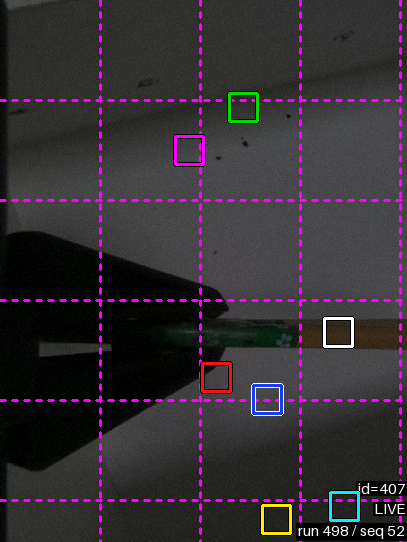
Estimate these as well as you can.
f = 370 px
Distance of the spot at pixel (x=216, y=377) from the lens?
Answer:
25.9 cm
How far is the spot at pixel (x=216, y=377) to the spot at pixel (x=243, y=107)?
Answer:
18.3 cm
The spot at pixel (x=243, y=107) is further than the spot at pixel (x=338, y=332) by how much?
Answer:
14.1 cm
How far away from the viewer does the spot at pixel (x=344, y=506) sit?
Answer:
27.6 cm
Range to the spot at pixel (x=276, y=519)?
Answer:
27.1 cm
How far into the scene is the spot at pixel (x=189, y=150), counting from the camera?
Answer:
24.4 cm
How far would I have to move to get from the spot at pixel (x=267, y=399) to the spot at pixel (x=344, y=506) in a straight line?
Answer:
11.4 cm
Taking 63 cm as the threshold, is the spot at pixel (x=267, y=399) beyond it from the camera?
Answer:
no
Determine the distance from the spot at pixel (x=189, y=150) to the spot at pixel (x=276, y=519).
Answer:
28.4 cm
